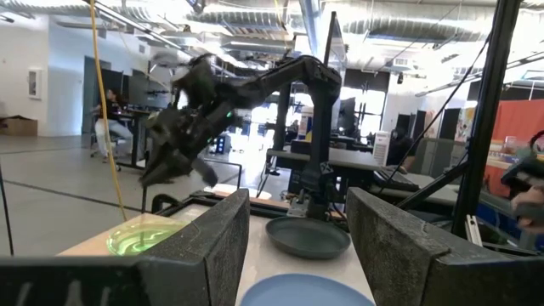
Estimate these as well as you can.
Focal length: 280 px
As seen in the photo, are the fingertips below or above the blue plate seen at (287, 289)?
above
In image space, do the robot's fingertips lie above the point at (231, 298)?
yes
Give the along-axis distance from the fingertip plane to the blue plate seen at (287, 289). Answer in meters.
0.236
